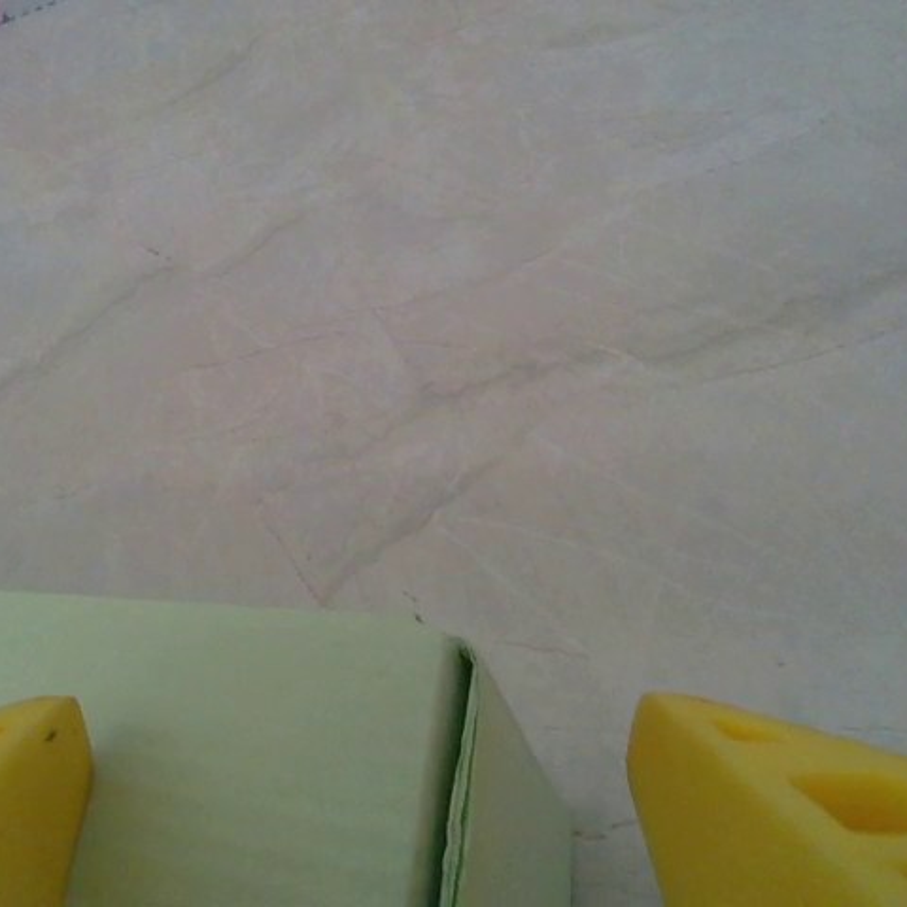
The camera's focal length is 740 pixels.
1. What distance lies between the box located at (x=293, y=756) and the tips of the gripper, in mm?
11 millimetres
